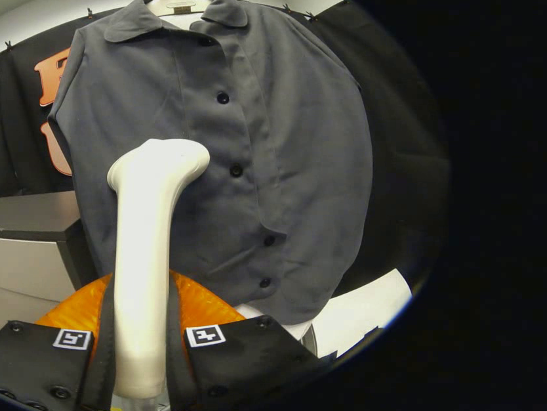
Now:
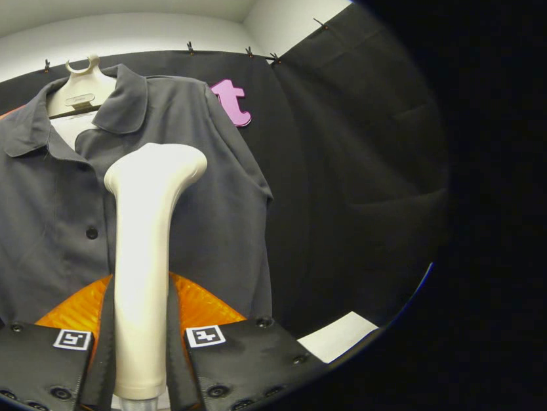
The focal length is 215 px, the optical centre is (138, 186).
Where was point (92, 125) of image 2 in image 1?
[201, 19]
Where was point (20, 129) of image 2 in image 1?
[120, 24]
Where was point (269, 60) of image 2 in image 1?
[306, 16]
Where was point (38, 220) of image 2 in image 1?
[157, 92]
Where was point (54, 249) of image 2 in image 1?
[178, 121]
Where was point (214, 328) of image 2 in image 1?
on the gripper
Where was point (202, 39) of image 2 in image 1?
out of view
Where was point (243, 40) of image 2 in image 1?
out of view
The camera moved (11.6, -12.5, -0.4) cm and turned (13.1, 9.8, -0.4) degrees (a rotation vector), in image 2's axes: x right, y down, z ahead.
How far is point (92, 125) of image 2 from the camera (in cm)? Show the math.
Same point in image 1: (201, 19)
Lens distortion: too large to triangulate
Depth by eye ≈ 27.9 cm
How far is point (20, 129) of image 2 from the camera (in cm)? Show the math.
Same point in image 1: (120, 24)
Lens distortion: too large to triangulate
Depth by eye ≈ 29.3 cm
